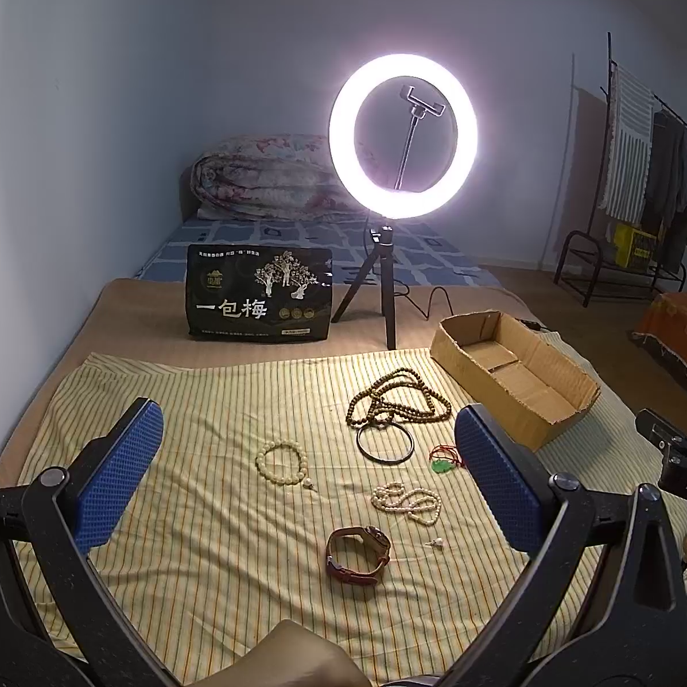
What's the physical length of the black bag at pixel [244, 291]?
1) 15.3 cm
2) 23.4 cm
2) 23.4 cm

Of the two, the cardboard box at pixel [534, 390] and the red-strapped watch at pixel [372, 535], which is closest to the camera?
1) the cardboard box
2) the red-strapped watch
2) the red-strapped watch

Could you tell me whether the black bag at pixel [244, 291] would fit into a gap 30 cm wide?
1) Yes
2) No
1) Yes

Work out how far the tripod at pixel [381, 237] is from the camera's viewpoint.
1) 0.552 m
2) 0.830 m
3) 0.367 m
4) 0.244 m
1) 0.552 m

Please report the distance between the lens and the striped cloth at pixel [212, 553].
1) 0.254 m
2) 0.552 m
1) 0.254 m

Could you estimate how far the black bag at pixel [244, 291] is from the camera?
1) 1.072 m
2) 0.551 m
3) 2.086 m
2) 0.551 m

